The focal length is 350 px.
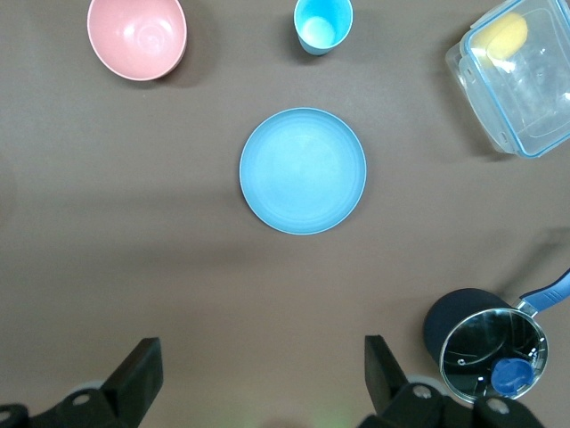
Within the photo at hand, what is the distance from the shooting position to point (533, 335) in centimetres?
54.2

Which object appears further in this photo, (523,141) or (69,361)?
(69,361)

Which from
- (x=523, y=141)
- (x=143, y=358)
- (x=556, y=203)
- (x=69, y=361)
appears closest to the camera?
(x=143, y=358)

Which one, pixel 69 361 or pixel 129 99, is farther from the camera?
pixel 69 361

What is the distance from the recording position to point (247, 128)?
21.62 inches

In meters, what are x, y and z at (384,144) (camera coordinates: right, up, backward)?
(0.156, 0.115, -0.555)

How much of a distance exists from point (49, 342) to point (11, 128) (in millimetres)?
376

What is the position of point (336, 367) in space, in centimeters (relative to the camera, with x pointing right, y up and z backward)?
(9.0, -28.0, -63.1)

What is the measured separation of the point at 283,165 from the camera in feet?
1.827

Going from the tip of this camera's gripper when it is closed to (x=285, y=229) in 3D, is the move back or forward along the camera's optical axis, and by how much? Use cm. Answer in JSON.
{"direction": "forward", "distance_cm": 40.8}

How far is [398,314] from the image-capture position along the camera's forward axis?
0.612 metres

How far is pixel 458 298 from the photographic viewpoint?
578mm

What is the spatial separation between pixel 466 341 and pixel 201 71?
59.3 centimetres

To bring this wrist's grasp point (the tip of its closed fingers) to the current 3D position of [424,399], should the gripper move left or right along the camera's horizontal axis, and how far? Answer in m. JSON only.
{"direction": "right", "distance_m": 0.051}

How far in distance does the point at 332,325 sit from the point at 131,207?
1.322ft

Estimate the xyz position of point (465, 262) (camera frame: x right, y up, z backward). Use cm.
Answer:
(30.9, -8.2, -59.4)

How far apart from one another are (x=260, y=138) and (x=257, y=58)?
0.122m

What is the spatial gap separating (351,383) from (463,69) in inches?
22.01

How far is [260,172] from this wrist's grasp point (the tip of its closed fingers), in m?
0.416

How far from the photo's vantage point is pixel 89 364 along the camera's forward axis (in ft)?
2.057

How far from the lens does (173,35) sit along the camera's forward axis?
513 millimetres

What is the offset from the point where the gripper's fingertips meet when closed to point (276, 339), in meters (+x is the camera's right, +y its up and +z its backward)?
(-0.008, -0.163, -0.455)

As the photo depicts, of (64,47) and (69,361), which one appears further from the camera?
(69,361)

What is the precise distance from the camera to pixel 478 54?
469mm

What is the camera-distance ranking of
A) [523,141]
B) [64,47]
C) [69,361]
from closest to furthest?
[523,141] < [64,47] < [69,361]

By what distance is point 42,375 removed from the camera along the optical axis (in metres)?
0.629

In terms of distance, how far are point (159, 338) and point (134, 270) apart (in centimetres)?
13.2
